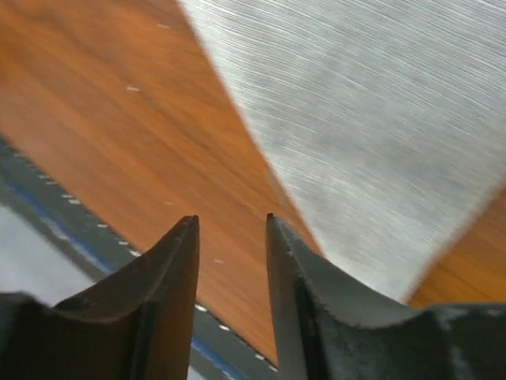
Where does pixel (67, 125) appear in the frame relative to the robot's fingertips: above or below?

above

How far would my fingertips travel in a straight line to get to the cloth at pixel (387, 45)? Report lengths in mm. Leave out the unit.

78

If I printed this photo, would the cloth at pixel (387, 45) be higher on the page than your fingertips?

yes

